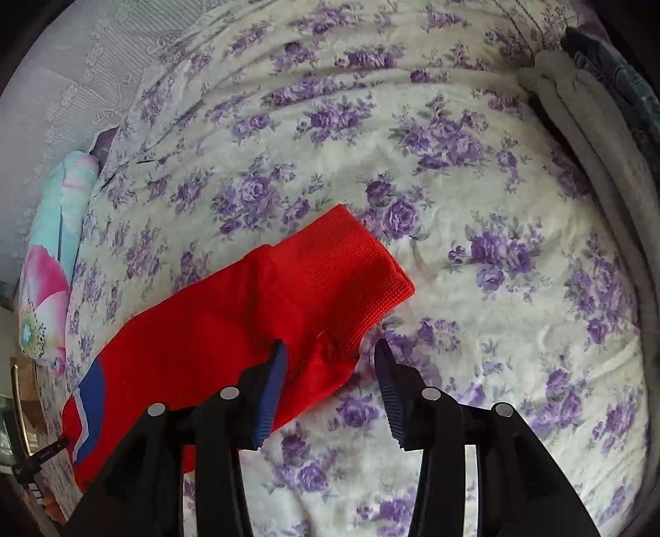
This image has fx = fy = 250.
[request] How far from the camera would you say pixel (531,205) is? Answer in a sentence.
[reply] Its depth is about 12.1 cm.
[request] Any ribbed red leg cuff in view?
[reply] yes
